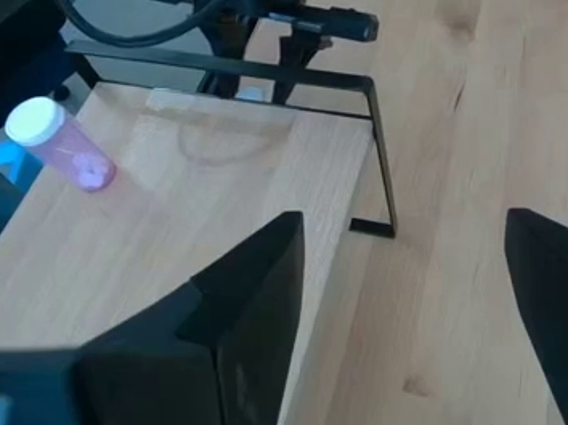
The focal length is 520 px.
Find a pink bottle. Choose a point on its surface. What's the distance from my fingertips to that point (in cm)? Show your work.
Where the fingertips would meet: at (412, 229), depth ≈ 10.9 cm
Pink bottle: at (40, 129), depth ≈ 25.7 cm
Forward = object depth - fingertip depth = 25.7 - 10.9 = 14.8 cm
Right of the fingertips ≈ -17.3 cm
Down from the fingertips ≈ -2.5 cm
Distance = √(forward² + right² + down²) = √(14.8² + (-17.3)² + (-2.5)²) = 22.9 cm
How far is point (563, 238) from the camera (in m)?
0.088
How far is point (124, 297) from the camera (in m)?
0.266
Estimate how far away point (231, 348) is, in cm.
6.1
